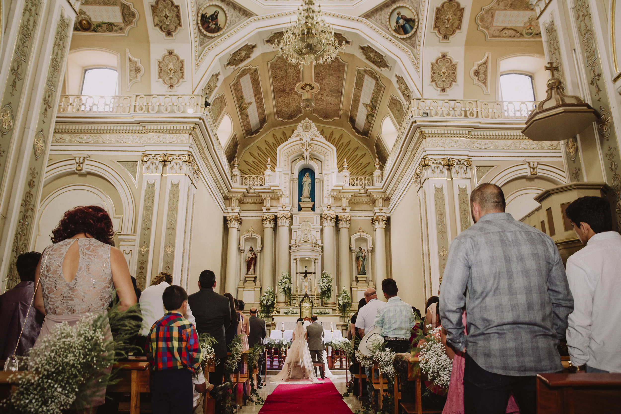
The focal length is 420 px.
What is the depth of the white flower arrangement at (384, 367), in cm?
432.0
